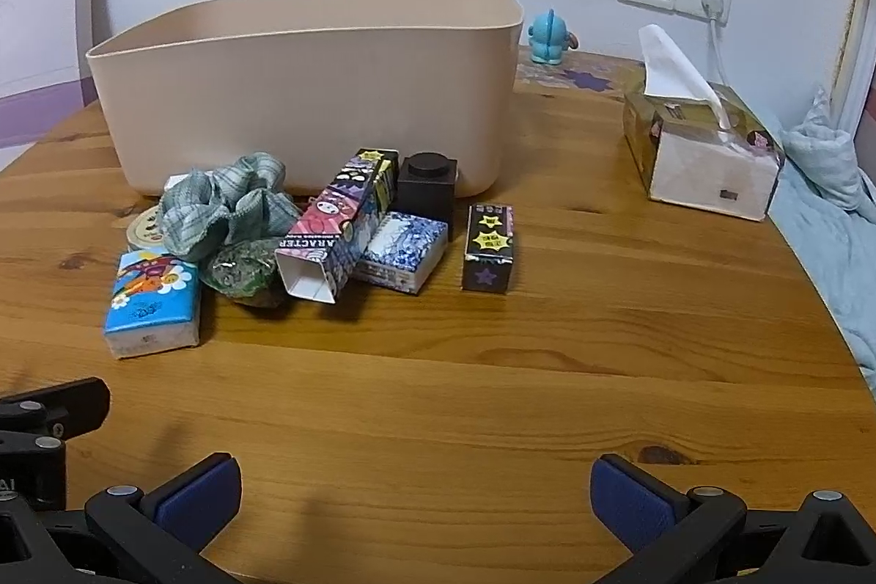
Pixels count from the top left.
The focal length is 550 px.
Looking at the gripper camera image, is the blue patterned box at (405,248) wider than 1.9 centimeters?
Yes

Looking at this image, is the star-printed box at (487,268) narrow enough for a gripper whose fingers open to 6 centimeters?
Yes

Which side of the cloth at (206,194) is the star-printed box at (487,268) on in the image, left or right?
right

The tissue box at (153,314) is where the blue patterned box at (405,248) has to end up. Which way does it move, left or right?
left

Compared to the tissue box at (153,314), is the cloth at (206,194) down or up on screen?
up

